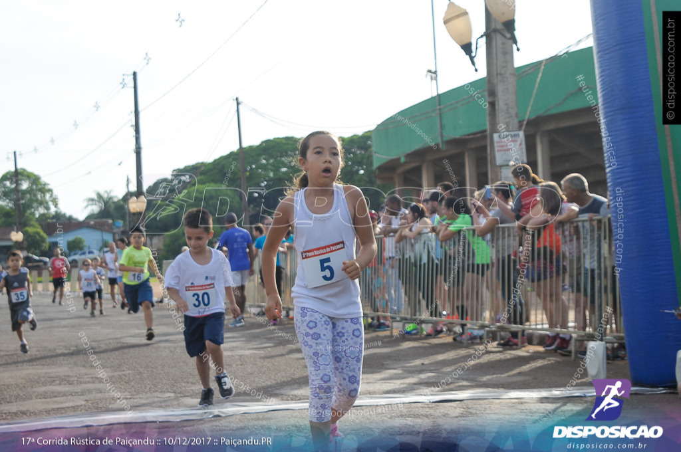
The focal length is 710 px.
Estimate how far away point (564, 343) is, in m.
7.67
